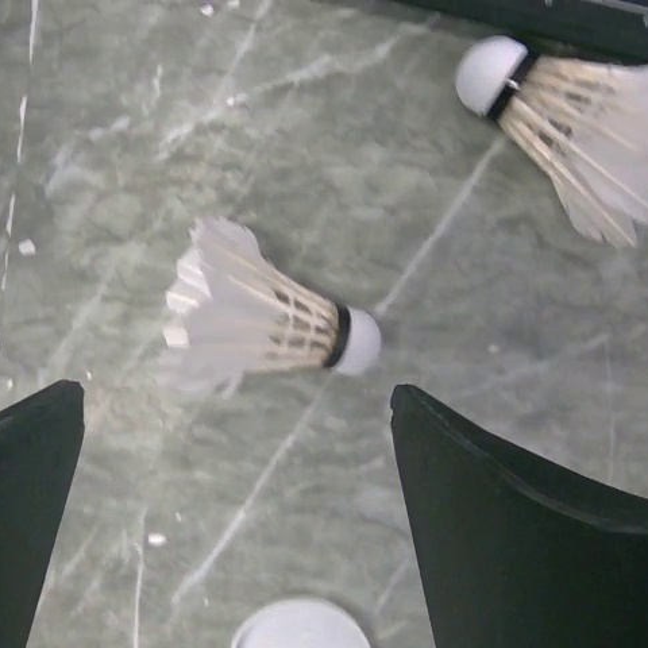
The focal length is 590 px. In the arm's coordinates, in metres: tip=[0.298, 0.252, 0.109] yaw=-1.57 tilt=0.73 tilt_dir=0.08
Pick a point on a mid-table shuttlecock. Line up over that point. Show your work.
Mid-table shuttlecock: pixel (621, 128)
Going straight down, the gripper lands at: (255, 344)
Error right in the image ~ 0.118 m
Error up in the image ~ 0.075 m
Image right, in the arm's axes = (cos(yaw), sin(yaw)) = (cos(-1.57), sin(-1.57)) = (0.001, -1.000)
Image up, in the arm's axes = (-sin(yaw), cos(yaw)) = (1.000, 0.001)
Move = error right * image right + error up * image up = 0.118 * (0.001, -1.000) + 0.075 * (1.000, 0.001) = (0.075, -0.118) m
New position = tip + move = (0.298, 0.252) + (0.075, -0.118) = (0.373, 0.134) m
Distance to move = sqrt(0.075**2 + (-0.118)**2) = 0.140 m
Lined up to begin with (within 0.02 m)? 0.140 >= 0.02, so no
